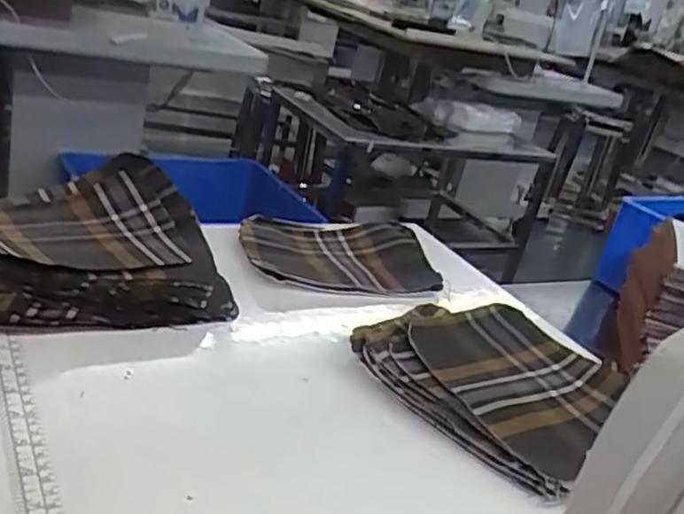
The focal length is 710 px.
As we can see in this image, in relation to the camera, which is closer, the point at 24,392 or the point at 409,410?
the point at 24,392

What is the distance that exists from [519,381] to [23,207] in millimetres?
425

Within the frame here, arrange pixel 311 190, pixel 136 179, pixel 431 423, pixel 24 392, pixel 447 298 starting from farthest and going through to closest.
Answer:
pixel 311 190
pixel 447 298
pixel 136 179
pixel 431 423
pixel 24 392

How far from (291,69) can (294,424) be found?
1.93m

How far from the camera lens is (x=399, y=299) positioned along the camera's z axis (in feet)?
2.17

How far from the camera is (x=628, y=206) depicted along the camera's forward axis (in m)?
1.41

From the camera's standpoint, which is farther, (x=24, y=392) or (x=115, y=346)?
(x=115, y=346)

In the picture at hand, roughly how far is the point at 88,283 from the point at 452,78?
192.2 centimetres

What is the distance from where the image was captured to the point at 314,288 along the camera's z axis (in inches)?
25.51

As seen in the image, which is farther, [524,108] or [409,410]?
[524,108]

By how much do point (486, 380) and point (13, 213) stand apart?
401mm

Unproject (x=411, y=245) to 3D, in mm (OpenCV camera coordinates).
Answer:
(74, -12, 755)

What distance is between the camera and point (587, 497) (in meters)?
0.23

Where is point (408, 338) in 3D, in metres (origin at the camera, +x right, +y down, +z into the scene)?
(0.054, 0.067, 0.580)

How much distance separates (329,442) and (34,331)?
217 millimetres

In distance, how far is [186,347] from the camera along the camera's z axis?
0.53 m

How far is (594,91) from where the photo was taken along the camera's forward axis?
257.1 cm

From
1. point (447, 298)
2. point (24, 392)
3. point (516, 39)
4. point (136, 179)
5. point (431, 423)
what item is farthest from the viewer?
point (516, 39)

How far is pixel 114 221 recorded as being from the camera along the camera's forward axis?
59.7 centimetres

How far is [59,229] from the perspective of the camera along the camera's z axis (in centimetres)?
56.7

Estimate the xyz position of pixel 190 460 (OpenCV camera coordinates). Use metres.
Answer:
(-0.099, 0.133, 0.460)

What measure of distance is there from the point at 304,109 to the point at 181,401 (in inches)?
58.17

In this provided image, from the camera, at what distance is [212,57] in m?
1.48
